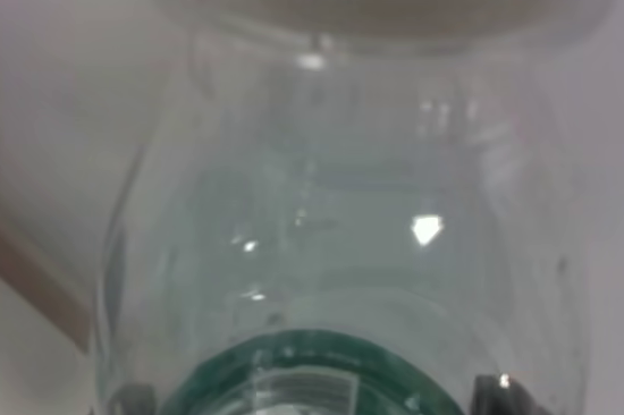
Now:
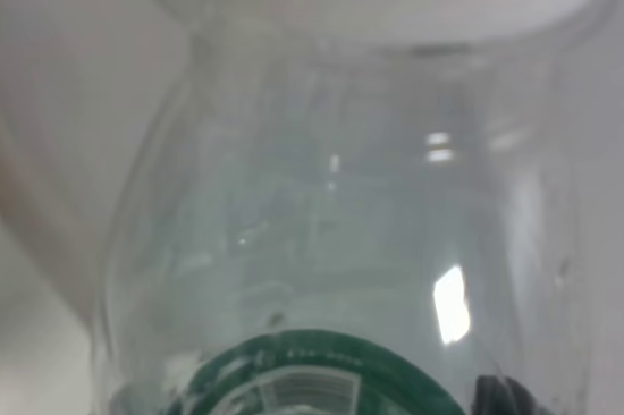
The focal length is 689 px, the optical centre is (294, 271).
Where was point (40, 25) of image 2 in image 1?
[94, 243]
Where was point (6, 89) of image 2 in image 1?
[84, 292]
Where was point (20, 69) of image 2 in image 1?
[89, 277]
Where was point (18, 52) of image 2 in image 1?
[85, 266]
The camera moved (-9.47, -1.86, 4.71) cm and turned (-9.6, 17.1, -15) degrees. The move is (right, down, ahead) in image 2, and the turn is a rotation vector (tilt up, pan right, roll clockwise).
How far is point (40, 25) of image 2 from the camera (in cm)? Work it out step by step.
Same point in image 1: (94, 243)
Lens distortion: small
Corrected for the turn = (94, 243) rotated by (9.6, -17.1, 15) degrees = (-132, 22)
Shift in x = -132 − 40 = -172 px
Pixels from centre = -132 − 294 = -426 px
Depth = (focal length × move right − pixels from centre × move ahead) ÷ shift = (689 × (-9.47) − (-426) × 4.71) ÷ (-172) = (-6524.83 − (-2006.46)) ÷ (-172) = -4518.37 ÷ (-172) = 26.3 cm
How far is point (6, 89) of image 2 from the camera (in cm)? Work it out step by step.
Same point in image 1: (84, 292)
Lens distortion: small
Corrected for the turn = (84, 292) rotated by (9.6, -17.1, 15) degrees = (-157, 75)
Shift in x = -157 − 6 = -163 px
Pixels from centre = -157 − 294 = -451 px
Depth = (focal length × move right − pixels from centre × move ahead) ÷ shift = (689 × (-9.47) − (-451) × 4.71) ÷ (-163) = (-6524.83 − (-2124.21)) ÷ (-163) = -4400.62 ÷ (-163) = 27.0 cm
